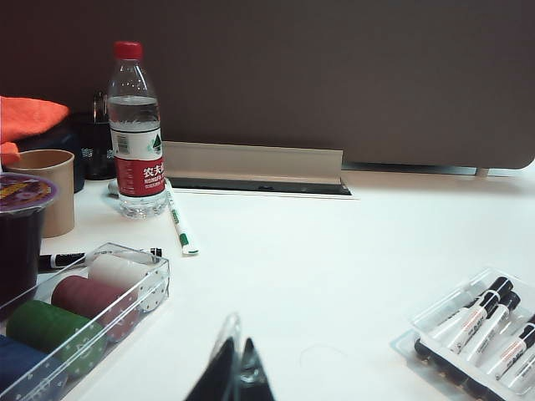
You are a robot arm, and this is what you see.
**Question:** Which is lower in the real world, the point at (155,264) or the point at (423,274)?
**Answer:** point at (423,274)

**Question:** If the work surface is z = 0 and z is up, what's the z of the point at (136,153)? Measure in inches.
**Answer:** 3.8

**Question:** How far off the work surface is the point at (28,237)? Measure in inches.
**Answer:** 3.1

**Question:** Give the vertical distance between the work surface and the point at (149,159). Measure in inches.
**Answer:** 3.4

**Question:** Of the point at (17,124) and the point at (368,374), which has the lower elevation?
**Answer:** point at (368,374)

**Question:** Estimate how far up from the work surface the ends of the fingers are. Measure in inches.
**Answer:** 6.6

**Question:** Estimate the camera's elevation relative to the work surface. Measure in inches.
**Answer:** 9.5

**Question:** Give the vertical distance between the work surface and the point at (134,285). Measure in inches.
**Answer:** 1.6

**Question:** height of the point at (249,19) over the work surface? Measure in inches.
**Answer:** 10.5

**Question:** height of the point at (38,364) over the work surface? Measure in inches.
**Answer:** 1.7

